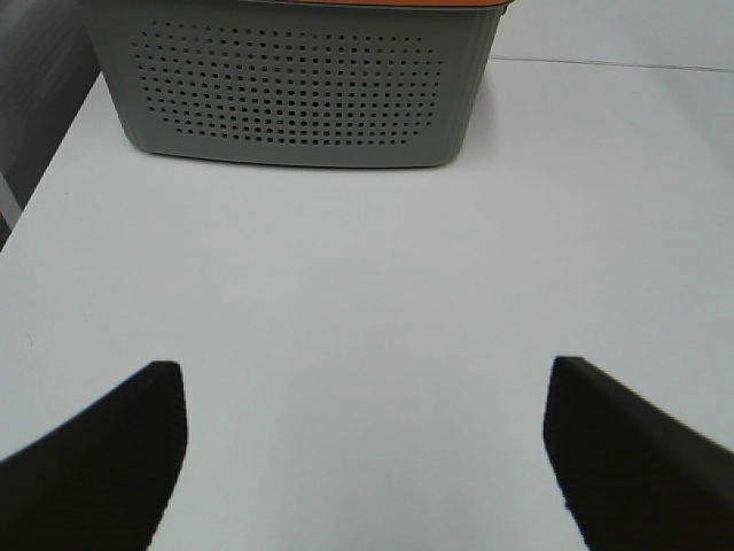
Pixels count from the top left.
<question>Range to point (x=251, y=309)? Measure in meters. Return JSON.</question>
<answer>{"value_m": 0.434}</answer>
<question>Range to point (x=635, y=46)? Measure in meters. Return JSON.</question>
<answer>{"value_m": 0.757}</answer>
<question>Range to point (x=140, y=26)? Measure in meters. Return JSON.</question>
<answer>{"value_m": 0.437}</answer>
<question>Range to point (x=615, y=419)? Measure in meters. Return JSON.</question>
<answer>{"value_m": 0.093}</answer>
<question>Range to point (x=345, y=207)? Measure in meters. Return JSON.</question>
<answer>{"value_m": 0.517}</answer>
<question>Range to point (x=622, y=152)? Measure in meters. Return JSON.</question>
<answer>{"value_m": 0.599}</answer>
